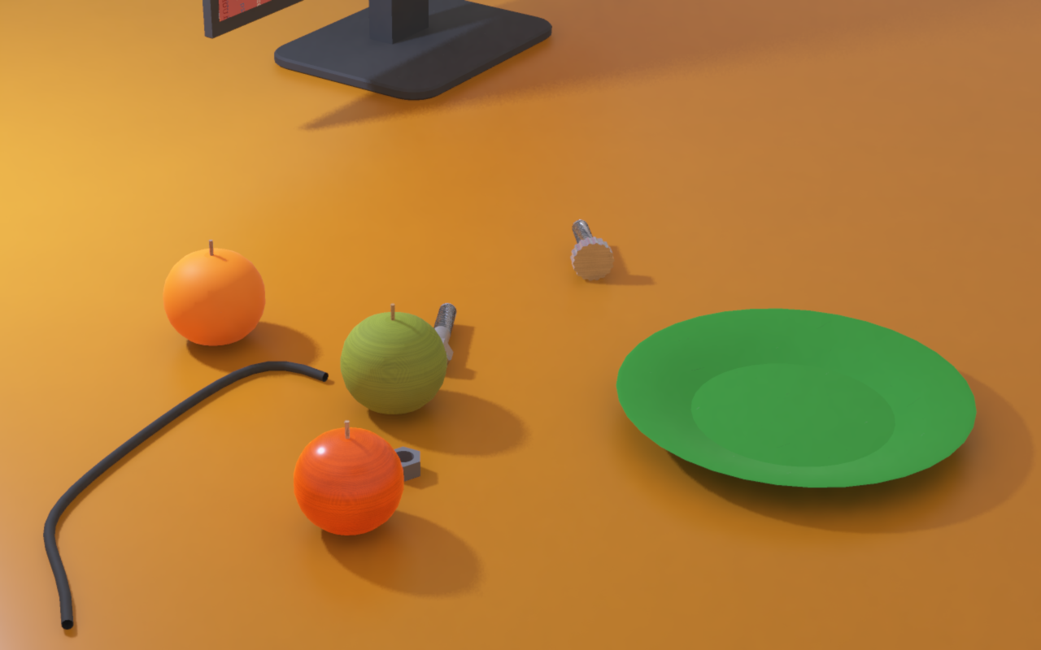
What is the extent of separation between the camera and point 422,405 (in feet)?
3.886

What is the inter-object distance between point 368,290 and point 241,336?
0.382 ft

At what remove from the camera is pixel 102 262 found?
4.506 feet

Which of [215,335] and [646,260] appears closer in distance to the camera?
[215,335]

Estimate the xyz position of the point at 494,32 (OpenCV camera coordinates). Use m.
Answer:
(-0.024, -0.261, 1.769)

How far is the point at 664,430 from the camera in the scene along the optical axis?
3.797ft

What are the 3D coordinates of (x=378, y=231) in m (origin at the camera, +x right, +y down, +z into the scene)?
(-0.102, -0.067, 1.423)

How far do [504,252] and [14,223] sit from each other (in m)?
0.356

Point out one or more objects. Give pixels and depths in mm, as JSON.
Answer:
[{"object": "bolt", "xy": [590, 253], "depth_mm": 1349}]

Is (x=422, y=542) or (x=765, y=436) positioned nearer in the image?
(x=422, y=542)

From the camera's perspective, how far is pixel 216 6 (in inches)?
59.52

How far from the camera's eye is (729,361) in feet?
4.094

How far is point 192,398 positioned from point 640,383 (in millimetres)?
272

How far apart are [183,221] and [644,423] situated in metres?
0.442

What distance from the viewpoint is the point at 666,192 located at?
1.491 m

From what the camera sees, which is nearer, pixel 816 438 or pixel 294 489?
pixel 294 489

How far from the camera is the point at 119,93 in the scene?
1.655 meters

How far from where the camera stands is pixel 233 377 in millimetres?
1225
